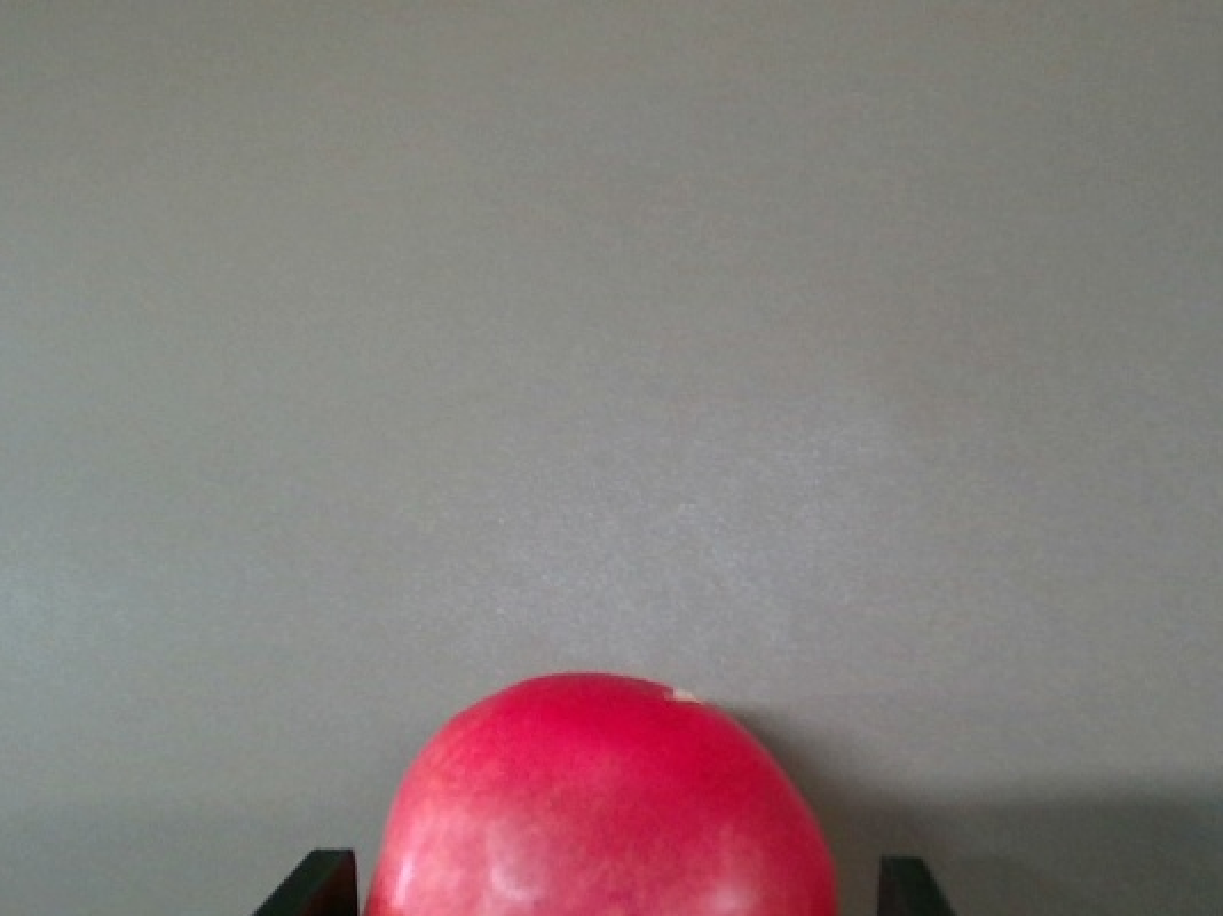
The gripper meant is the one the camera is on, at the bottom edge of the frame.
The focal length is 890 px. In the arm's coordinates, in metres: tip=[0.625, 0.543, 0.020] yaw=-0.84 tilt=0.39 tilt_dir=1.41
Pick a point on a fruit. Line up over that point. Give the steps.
Fruit: pixel (598, 882)
Spot straight below the gripper: (625, 875)
Offset right in the image ~ 0.012 m, after correcting for the viewing angle (in raw pixels, the point is left of the landing spot)
Offset up in the image ~ 0.007 m
Image right, in the arm's axes = (cos(yaw), sin(yaw)) = (cos(-0.84), sin(-0.84)) = (0.667, -0.745)
Image up, in the arm's axes = (-sin(yaw), cos(yaw)) = (0.745, 0.667)
Move = offset right * image right + offset up * image up = 0.012 * (0.667, -0.745) + 0.007 * (0.745, 0.667) = (0.013, -0.004) m
Goal = tip + move = (0.625, 0.543) + (0.013, -0.004) = (0.638, 0.539) m
Length of the move = sqrt(0.013**2 + (-0.004)**2) = 0.014 m
Lined up before moving (within 0.02 m)? 0.014 < 0.02, so yes
